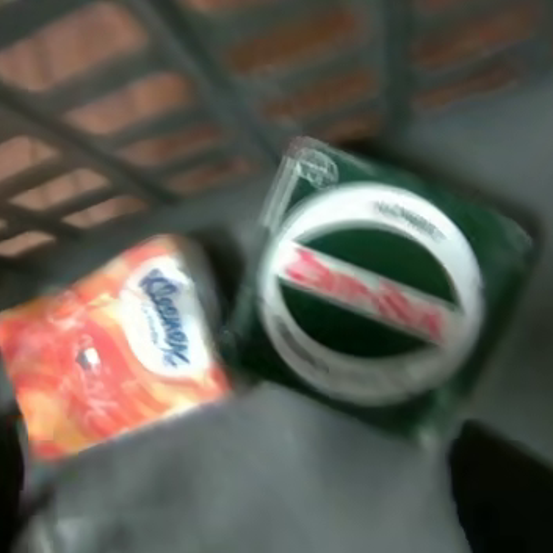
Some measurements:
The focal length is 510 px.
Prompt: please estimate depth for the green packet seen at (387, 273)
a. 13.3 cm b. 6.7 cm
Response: a

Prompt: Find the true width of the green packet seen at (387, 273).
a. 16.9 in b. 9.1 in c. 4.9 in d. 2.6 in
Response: d

